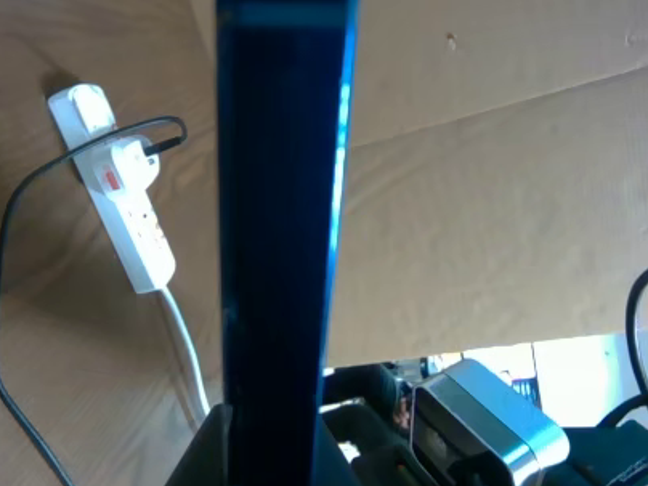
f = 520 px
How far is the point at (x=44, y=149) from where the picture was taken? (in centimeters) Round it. About 43 cm.
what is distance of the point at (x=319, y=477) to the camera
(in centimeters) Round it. About 7 cm.
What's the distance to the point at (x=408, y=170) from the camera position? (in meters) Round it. About 0.85 m.
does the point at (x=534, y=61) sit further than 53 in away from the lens No.
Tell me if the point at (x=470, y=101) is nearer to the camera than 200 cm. Yes.
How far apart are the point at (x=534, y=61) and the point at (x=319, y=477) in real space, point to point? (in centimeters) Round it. About 80 cm.
